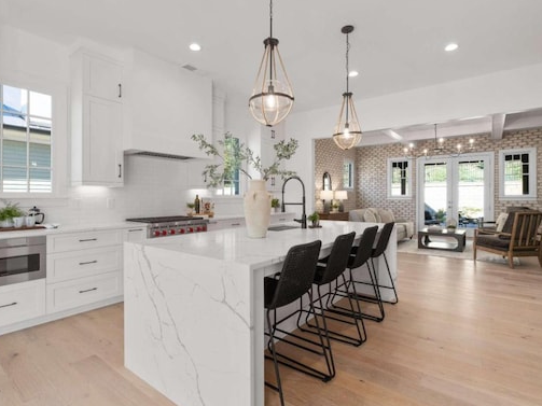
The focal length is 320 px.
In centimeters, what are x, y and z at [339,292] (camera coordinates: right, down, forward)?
(76, 99, 361)

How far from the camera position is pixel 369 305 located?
3.55 meters

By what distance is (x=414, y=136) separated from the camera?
28.9 feet

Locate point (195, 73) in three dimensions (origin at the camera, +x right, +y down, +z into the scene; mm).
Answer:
(-1092, -1865, 4536)

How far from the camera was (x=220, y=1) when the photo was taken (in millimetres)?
2934

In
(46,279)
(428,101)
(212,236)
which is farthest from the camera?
(428,101)

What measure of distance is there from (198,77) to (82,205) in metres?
2.34

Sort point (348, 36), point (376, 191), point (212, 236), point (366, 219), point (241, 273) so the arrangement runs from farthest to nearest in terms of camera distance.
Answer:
point (376, 191) > point (366, 219) > point (348, 36) > point (212, 236) > point (241, 273)

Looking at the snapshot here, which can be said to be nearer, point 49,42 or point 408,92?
point 49,42

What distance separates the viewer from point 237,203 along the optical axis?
588 cm

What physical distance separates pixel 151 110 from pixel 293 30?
6.46 ft

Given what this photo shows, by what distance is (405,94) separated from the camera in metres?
5.48

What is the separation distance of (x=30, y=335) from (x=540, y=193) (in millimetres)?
10202

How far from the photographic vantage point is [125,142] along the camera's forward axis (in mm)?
3838

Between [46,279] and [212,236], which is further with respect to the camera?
[46,279]

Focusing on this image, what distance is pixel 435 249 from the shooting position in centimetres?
694

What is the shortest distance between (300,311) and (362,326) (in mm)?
561

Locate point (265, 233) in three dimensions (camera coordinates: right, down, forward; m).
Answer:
(-0.05, 0.23, 2.47)

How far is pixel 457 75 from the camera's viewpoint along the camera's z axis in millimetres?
4812

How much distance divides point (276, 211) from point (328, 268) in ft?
13.3

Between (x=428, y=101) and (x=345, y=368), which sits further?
(x=428, y=101)

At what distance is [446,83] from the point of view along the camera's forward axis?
5106 millimetres

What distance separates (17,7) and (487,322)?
17.6 feet
